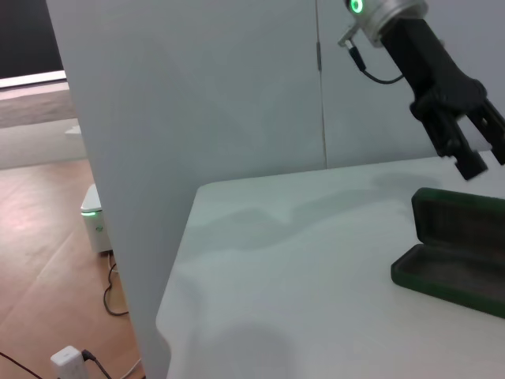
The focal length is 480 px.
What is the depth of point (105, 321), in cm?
175.9
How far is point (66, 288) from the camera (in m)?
1.98
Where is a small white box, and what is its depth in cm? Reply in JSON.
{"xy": [91, 212], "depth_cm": 215.6}
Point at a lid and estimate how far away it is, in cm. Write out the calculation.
Pixel: (454, 219)
Edge pixels: (456, 246), (461, 193)
Span in the image = sqrt((461 - 456)^2 + (246 - 193)^2) = 53 px
Physical span ≈ 5.6 cm
Depth = focal length * physical span / span in the image = 480 * 5.6 / 53 = 50.7 cm
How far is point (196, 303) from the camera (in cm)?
48.3
